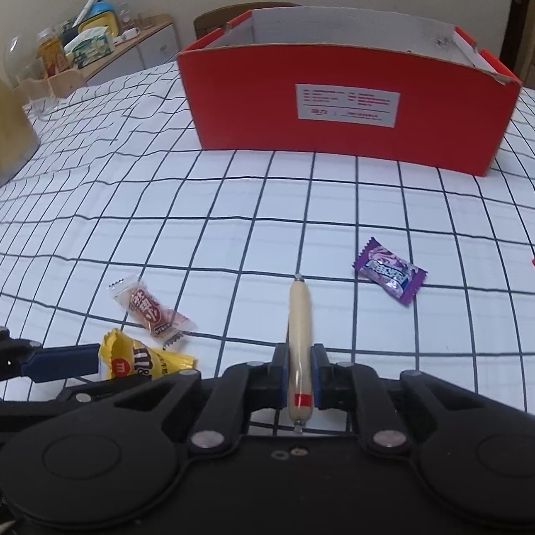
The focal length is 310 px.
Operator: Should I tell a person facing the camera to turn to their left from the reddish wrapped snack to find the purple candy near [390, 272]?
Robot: yes
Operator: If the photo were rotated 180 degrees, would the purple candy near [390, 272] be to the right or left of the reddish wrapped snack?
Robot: left
